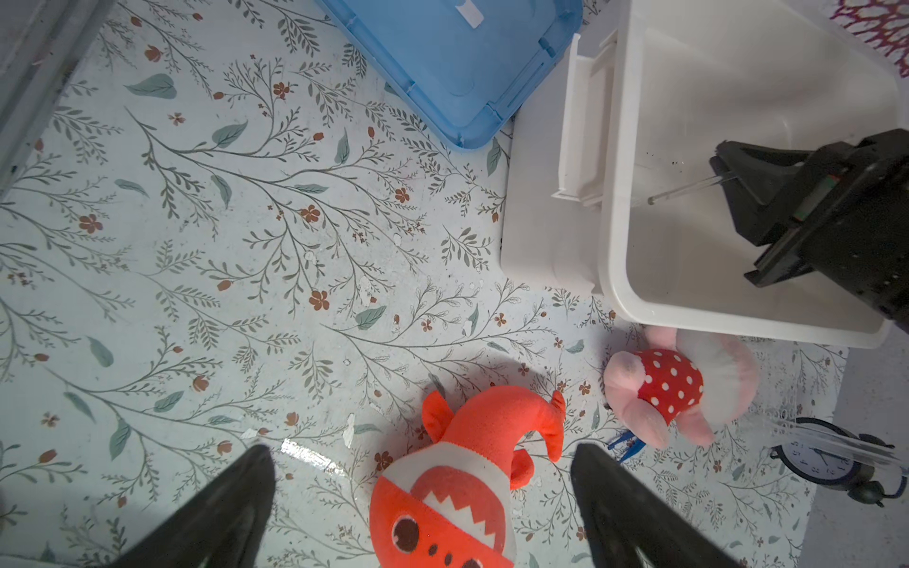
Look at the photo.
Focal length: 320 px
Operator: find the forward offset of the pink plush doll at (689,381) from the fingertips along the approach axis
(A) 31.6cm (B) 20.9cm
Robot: (B)
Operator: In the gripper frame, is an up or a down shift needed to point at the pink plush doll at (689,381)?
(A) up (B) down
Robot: (B)
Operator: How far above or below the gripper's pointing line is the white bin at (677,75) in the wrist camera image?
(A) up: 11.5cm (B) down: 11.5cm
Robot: (A)
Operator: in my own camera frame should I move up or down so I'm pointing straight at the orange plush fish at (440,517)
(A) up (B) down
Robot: (B)
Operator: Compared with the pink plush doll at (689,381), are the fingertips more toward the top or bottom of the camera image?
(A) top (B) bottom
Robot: (B)
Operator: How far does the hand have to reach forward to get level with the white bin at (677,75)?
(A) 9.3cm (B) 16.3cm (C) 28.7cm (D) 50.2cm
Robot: (C)
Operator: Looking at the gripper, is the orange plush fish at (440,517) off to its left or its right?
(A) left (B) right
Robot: (B)
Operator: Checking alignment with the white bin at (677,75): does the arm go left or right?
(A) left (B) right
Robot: (B)
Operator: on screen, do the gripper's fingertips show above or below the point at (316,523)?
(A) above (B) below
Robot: (A)
